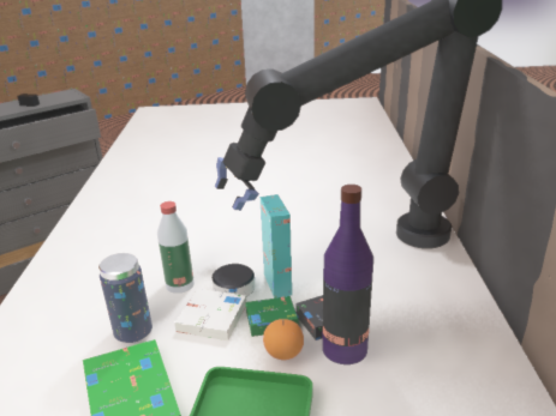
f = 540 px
the box at 269,313 distance from lens: 954 mm
Euclidean distance the spot at 252,6 to the box at 269,313: 2160 mm
distance from the bottle at 174,249 to the jar at 125,297: 159 mm
